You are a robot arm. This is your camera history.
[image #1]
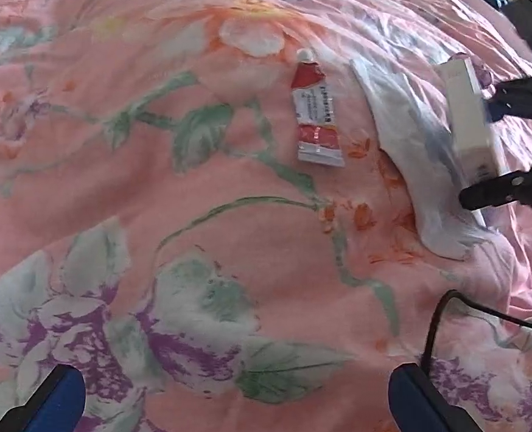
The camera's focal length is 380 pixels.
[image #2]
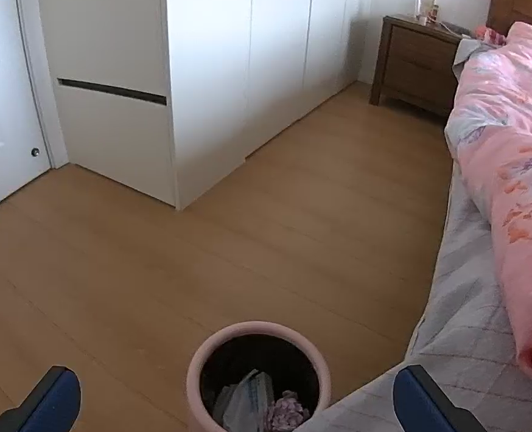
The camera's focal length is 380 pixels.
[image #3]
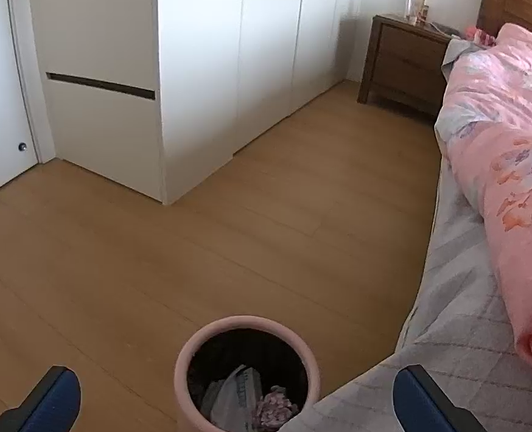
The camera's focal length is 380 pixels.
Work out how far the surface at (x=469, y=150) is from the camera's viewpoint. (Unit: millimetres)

306 mm.

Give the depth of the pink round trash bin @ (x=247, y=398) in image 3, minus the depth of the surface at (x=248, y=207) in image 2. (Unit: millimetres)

-563 mm.

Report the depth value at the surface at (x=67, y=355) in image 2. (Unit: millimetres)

627 mm.

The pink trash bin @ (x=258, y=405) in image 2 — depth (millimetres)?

480 mm.

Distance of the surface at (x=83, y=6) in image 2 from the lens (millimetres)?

775 mm.

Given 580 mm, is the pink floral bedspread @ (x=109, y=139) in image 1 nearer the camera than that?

Yes.

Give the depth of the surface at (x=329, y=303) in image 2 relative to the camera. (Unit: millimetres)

798 mm.

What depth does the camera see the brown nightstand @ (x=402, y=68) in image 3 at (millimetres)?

1628 mm.

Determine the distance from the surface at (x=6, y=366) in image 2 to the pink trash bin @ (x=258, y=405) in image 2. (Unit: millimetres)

526 mm.

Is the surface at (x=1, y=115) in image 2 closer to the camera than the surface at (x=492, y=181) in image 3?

No.

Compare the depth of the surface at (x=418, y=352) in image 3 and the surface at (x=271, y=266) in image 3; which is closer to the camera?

The surface at (x=418, y=352) in image 3.

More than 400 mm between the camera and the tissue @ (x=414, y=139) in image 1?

No.

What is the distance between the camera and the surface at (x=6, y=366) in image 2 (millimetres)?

579 mm.

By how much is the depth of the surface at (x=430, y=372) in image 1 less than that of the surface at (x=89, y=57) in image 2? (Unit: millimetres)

724 mm.

